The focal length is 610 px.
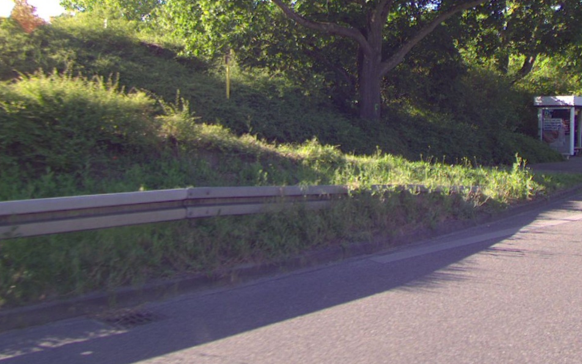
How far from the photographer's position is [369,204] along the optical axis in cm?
835

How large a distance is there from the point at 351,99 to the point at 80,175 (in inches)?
414

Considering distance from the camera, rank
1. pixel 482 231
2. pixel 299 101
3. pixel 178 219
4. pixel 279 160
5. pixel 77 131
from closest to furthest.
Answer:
pixel 178 219, pixel 77 131, pixel 482 231, pixel 279 160, pixel 299 101

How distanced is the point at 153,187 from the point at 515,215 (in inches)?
248

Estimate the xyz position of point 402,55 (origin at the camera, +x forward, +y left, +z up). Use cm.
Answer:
(1854, -345, 376)

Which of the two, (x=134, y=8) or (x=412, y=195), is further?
(x=134, y=8)

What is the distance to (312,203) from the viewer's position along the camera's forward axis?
24.9ft

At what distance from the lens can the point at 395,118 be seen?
18131 millimetres

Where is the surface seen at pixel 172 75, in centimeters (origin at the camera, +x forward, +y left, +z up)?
(1373, 273, 235)

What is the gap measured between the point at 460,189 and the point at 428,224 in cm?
181

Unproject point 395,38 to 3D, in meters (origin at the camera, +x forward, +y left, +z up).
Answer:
(18.74, -3.28, 4.31)

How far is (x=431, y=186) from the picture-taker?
9.53 metres

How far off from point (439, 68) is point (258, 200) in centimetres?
1376

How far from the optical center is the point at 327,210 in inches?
304

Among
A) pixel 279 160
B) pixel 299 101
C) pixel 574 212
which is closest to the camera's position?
pixel 279 160

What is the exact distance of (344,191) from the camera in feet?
26.6

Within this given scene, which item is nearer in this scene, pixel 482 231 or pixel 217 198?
pixel 217 198

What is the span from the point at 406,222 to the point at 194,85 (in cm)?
689

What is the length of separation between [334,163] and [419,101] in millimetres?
10804

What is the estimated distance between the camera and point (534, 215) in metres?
10.5

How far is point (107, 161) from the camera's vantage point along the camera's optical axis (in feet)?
25.7

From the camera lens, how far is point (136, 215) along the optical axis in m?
5.93
